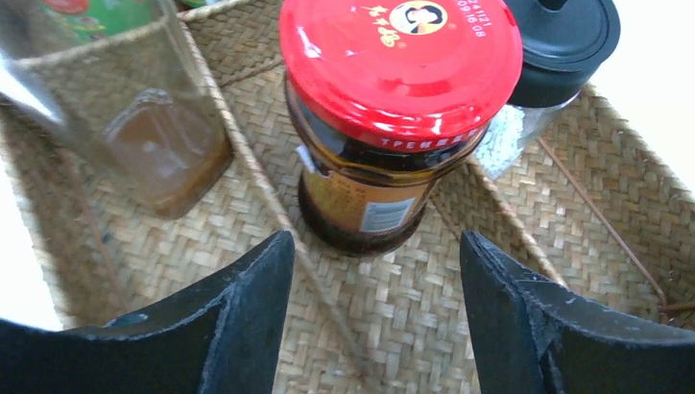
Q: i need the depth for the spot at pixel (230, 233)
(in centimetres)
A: 22.5 centimetres
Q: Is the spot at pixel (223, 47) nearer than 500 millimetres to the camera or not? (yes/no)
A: Yes
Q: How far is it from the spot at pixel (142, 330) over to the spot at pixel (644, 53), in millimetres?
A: 367 millimetres
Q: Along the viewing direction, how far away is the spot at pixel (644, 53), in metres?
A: 0.295 metres
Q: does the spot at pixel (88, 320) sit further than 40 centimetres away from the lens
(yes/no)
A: No
